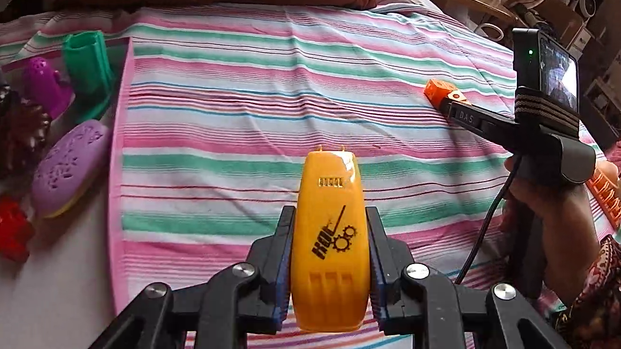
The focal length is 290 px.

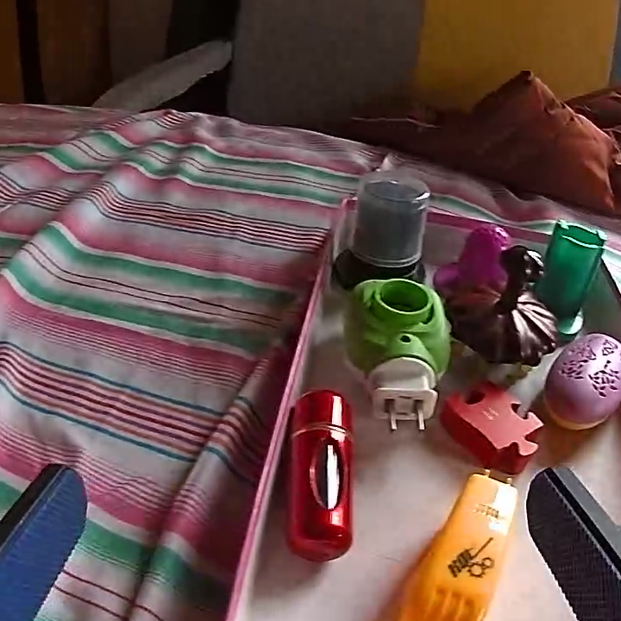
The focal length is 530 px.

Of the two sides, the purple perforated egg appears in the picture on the right.
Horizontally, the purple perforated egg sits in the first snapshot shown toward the left.
